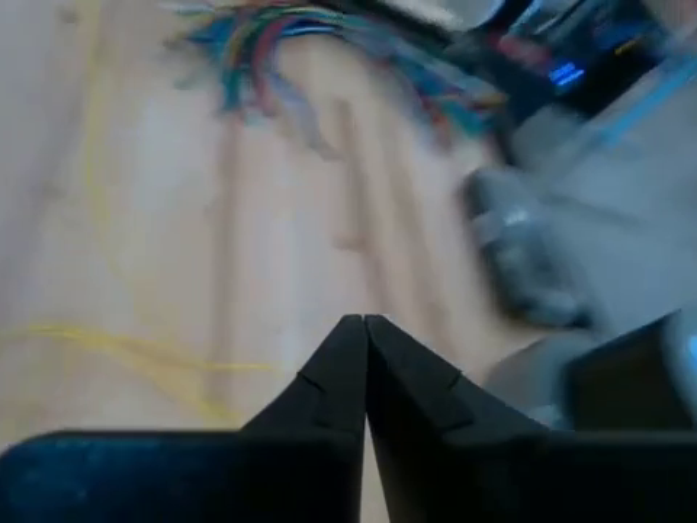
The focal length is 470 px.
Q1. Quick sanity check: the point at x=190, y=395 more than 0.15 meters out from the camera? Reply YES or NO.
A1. YES

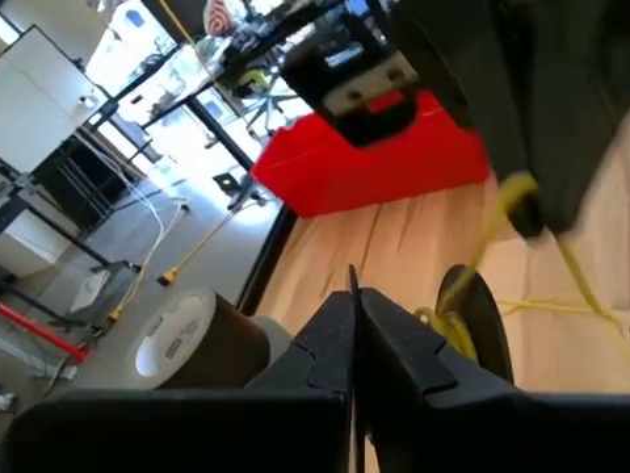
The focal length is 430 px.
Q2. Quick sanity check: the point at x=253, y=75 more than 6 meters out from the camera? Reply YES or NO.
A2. NO

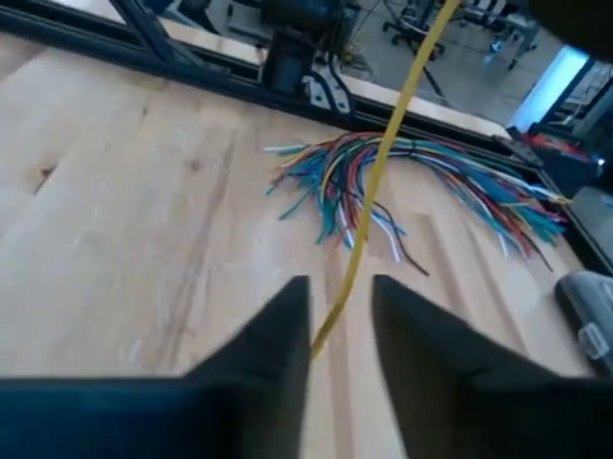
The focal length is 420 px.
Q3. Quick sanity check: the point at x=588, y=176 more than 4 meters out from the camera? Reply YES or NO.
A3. NO

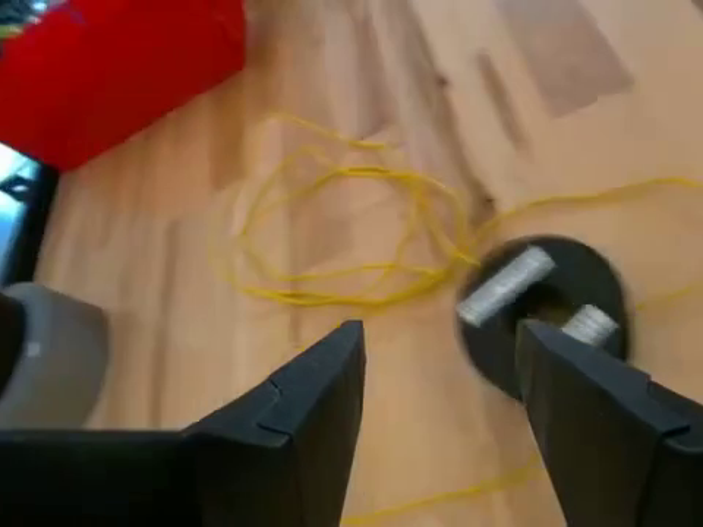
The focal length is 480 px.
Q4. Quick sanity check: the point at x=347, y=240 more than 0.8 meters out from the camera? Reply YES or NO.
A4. NO

